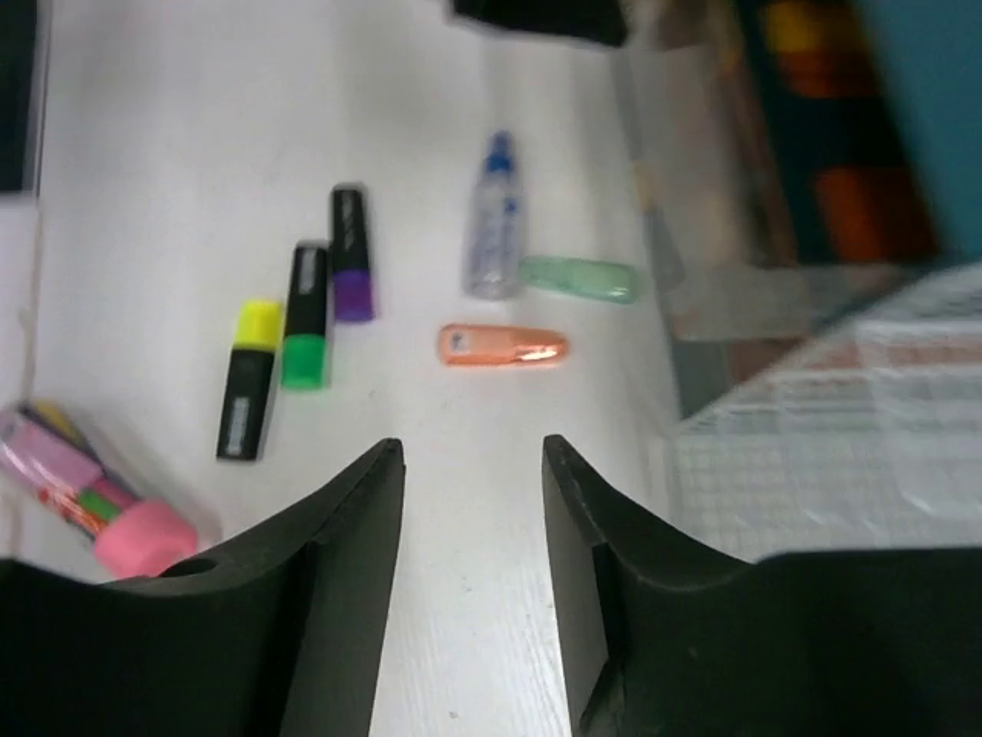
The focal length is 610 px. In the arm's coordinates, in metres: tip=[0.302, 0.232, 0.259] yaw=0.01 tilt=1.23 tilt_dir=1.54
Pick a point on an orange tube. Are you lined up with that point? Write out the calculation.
Orange tube: at (502, 346)
Going straight down, the gripper lands at: (444, 537)
Offset right in the picture ≈ 0.036 m
Offset up in the picture ≈ 0.122 m
Picture right, in the arm's axes = (cos(yaw), sin(yaw)) = (cos(0.01), sin(0.01)) = (1.000, 0.010)
Picture up, in the arm's axes = (-sin(yaw), cos(yaw)) = (-0.010, 1.000)
Move = offset right × picture right + offset up × picture up = 0.036 × (1.000, 0.010) + 0.122 × (-0.010, 1.000) = (0.035, 0.122) m
Goal = tip + move = (0.302, 0.232) + (0.035, 0.122) = (0.337, 0.354) m
Distance to move = √(0.035² + 0.122²) = 0.127 m
Lined up (within 0.02 m)? 0.127 ≥ 0.02, so no
